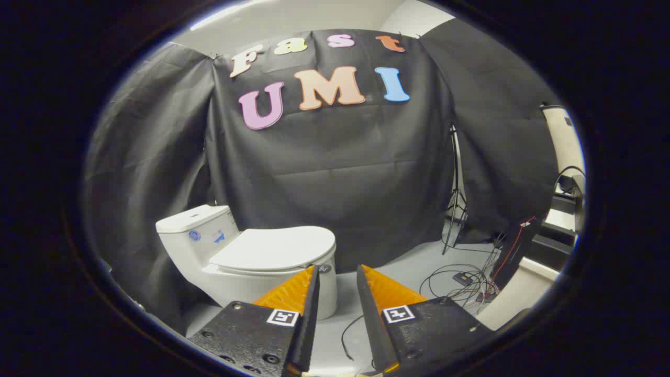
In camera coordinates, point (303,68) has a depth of 28.4 in.
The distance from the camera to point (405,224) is 36.3 in.
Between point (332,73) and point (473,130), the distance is 36.8 in.
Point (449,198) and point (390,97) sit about 34.0 in from each other.
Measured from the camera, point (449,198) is 39.9 in away.
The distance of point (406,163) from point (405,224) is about 15.8 in.
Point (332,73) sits 28.9 in from the camera.
